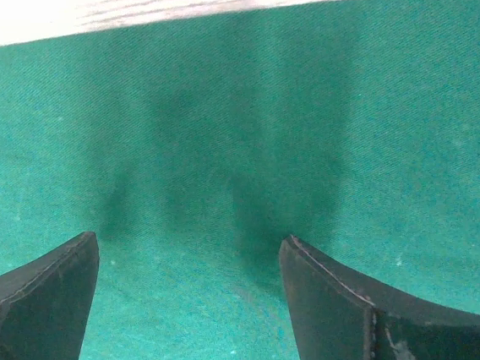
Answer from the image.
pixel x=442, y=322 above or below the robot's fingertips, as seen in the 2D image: Below
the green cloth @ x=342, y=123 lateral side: Right
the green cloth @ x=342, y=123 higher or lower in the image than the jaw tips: Higher
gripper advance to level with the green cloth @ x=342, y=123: 1.8 cm
